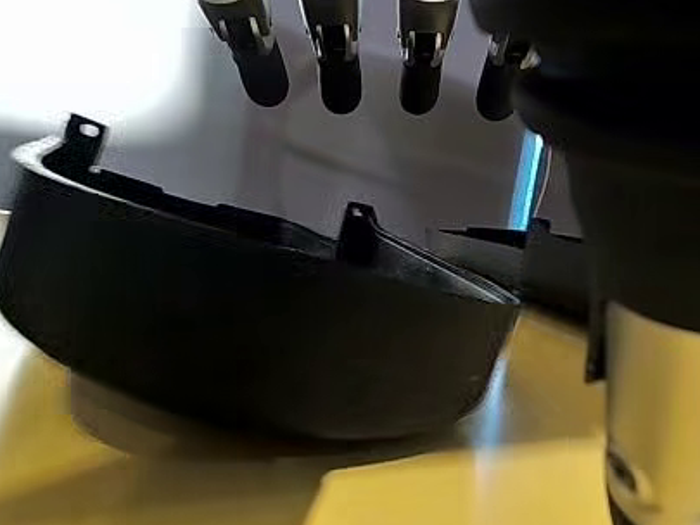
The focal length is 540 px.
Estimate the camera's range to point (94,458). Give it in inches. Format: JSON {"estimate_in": 4.7}
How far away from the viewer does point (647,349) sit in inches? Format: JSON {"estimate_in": 2.4}
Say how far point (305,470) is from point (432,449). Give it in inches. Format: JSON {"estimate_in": 1.4}
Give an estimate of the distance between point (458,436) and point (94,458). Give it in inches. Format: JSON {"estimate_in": 3.7}
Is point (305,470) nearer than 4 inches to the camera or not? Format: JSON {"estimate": false}
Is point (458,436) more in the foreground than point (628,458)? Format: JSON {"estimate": false}
